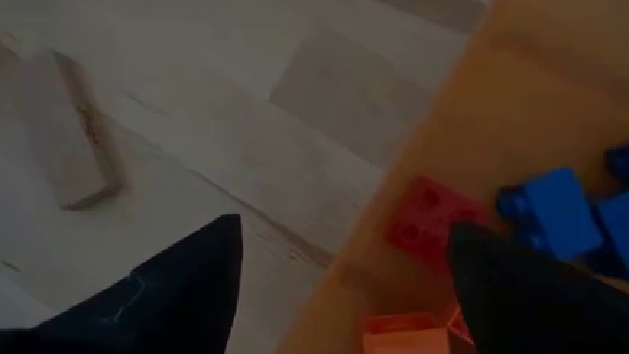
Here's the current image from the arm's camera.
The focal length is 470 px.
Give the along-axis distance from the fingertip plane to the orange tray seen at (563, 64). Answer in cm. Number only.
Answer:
12.2
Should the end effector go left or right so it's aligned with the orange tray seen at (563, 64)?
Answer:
right
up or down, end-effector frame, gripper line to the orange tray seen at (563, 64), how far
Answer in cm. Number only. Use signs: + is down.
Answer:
-1.8
